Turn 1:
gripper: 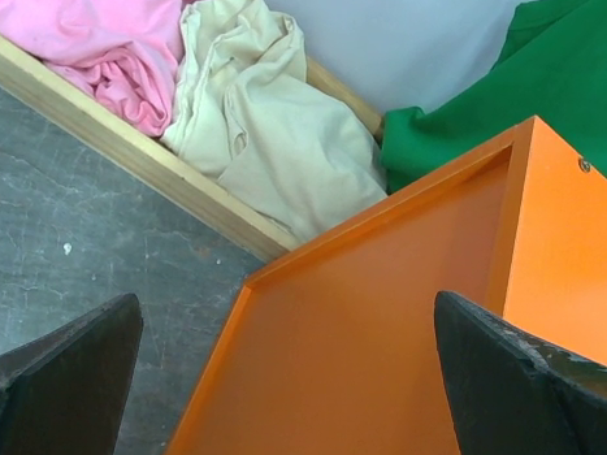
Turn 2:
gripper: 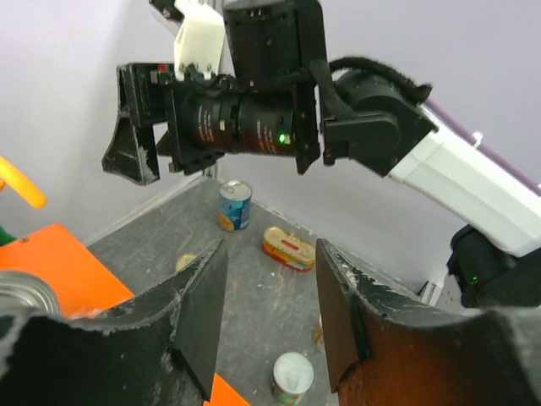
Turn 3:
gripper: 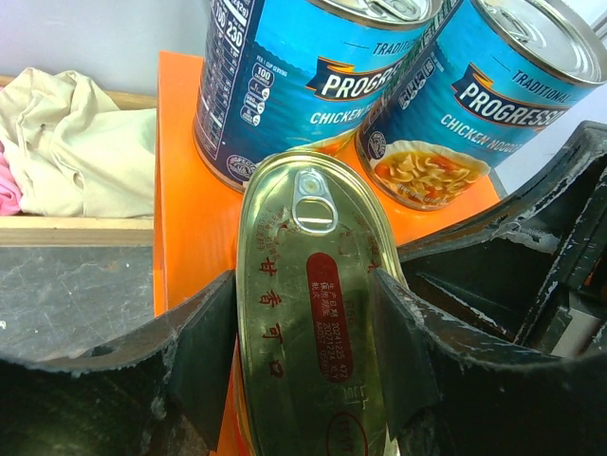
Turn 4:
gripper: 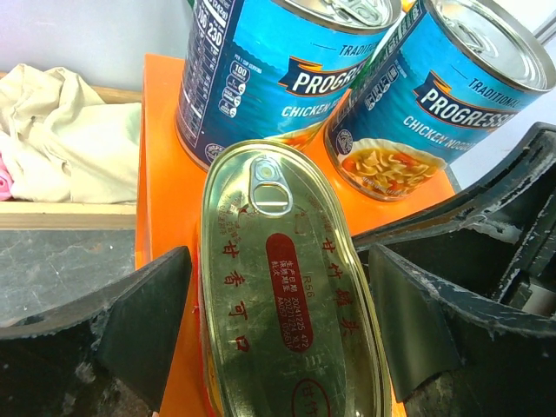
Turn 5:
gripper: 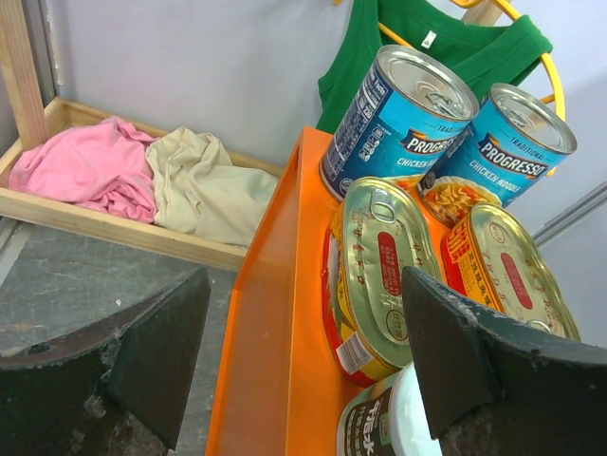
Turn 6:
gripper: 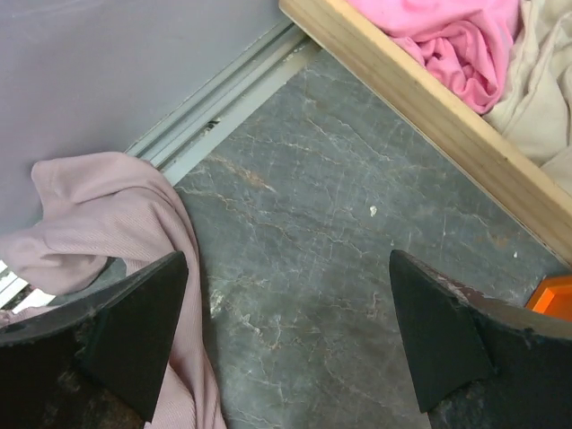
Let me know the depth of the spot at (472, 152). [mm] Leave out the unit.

318

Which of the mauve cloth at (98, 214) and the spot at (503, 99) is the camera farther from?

spot at (503, 99)

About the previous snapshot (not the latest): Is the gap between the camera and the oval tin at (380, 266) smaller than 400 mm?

yes

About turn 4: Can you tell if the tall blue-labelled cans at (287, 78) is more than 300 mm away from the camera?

no

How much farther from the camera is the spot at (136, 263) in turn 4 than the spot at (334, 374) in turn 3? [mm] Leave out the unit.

357

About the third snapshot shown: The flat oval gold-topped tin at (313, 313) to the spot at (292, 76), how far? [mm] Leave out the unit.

86

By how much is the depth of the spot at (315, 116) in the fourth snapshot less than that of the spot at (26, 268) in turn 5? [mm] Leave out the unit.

357

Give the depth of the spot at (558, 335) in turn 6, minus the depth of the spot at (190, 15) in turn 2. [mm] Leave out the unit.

-200

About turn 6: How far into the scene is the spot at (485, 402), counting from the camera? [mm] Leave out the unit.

76

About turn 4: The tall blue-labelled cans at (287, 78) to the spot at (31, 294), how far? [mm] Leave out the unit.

465

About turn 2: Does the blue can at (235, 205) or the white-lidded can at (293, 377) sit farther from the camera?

blue can

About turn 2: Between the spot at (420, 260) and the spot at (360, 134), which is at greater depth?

spot at (420, 260)

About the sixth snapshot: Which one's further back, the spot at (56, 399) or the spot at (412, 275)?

spot at (412, 275)

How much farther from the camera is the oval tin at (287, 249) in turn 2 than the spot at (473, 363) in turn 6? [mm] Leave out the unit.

734

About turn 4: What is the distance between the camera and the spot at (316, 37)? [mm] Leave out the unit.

120

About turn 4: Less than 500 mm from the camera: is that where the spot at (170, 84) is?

yes

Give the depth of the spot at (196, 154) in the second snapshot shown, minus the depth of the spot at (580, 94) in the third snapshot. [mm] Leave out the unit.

141

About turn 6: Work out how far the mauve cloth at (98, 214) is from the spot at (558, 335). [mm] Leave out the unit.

274

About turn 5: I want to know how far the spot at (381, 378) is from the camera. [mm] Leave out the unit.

208

